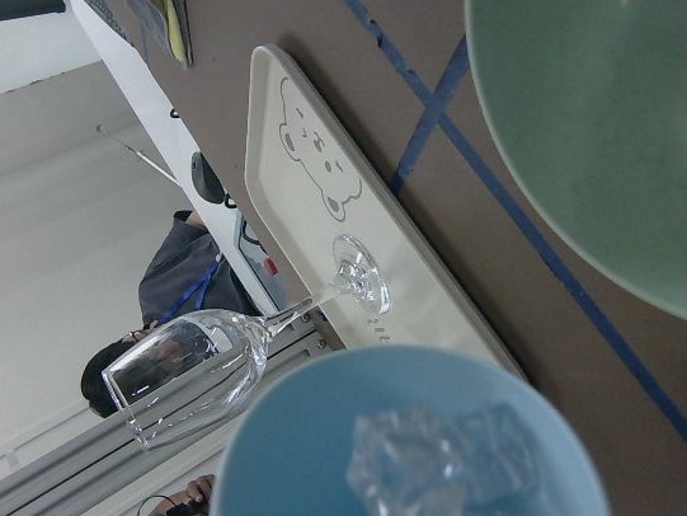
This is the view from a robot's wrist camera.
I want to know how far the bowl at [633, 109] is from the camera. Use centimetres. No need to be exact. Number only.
17
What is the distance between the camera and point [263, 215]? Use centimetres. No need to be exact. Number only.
58
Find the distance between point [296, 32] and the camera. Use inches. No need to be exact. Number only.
15
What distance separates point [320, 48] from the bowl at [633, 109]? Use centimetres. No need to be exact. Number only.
23
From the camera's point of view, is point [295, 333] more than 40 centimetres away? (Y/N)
Y
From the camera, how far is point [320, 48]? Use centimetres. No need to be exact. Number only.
36
